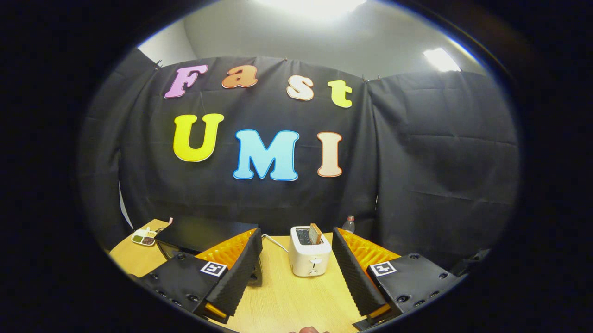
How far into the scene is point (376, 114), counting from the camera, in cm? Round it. 97 centimetres
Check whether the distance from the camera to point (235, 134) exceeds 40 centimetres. yes
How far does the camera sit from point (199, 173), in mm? 747 millimetres
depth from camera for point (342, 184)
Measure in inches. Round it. 40 inches
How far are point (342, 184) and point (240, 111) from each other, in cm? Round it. 86 centimetres
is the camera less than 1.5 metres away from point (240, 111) yes
